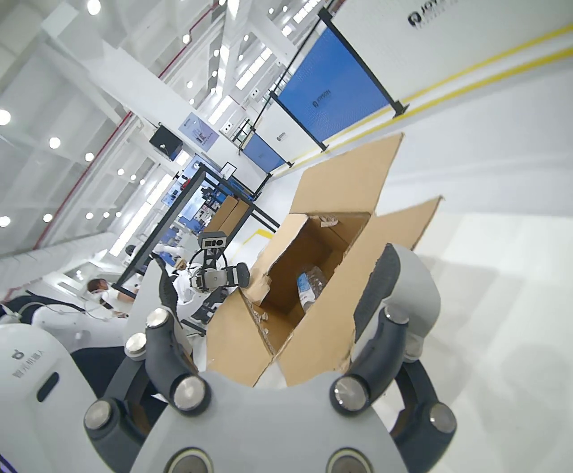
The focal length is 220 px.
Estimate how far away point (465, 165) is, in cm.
114.8
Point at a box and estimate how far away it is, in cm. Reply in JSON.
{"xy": [261, 324], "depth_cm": 36.9}
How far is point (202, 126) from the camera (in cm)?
372.4
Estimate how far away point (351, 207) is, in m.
0.319
